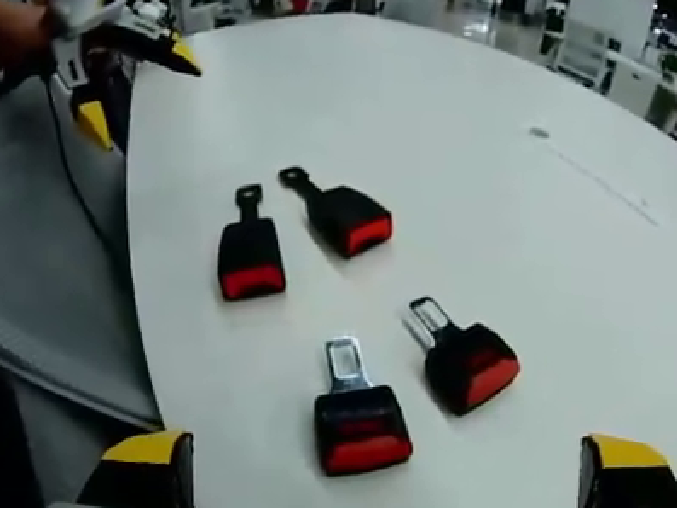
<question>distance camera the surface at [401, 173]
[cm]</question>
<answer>42 cm</answer>
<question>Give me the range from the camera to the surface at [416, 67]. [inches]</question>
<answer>31 in</answer>
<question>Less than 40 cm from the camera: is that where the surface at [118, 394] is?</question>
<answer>yes</answer>
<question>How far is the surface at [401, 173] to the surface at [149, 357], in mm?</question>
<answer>330 mm</answer>
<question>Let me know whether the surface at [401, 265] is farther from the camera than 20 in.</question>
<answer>no</answer>
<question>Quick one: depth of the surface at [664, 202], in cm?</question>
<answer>41 cm</answer>
